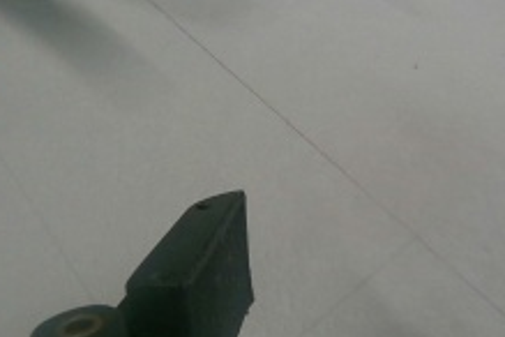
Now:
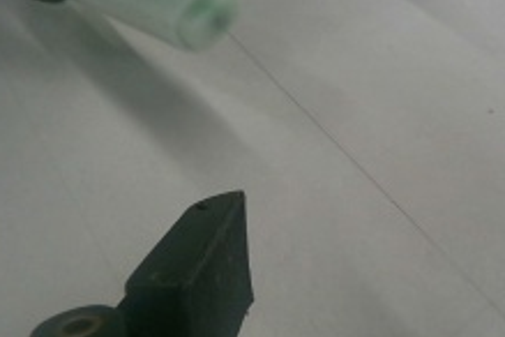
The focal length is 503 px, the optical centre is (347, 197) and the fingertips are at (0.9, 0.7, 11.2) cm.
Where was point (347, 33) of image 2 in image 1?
[278, 5]
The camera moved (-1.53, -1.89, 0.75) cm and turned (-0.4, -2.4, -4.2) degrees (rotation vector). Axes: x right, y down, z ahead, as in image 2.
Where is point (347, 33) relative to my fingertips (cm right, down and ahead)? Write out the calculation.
Match in image 1: (278, 5)
Lens distortion: small
Without the rotation = (278, 5) rotated by (0.4, 2.4, 4.2) degrees = (314, -2)
Parallax in y = -2 - 33 = -35 px
Pixels from centre = -2 - 197 = -199 px
Depth = (focal length * move down - pixels from centre * move ahead) / parallax = (503 * (-1.89) - (-199) * 0.75) / (-35) = (-950.67 - (-149.25)) / (-35) = -801.42 / (-35) = 22.9 cm
Right of the camera = (x - centre x) * depth / focal length = (347 - 347) * 22.9 / 503 = 0.0 cm
Down from the camera = (y - centre y) * depth / focal length = (33 - 197) * 22.9 / 503 = -7.5 cm
From the fingertips = (right, down, depth) - fingertips = (0.0, -7.5, 22.9) - (0.9, 0.7, 11.2) = (-0.9, -8.2, 11.7) cm
If I closed now, would that point be between the fingertips? no
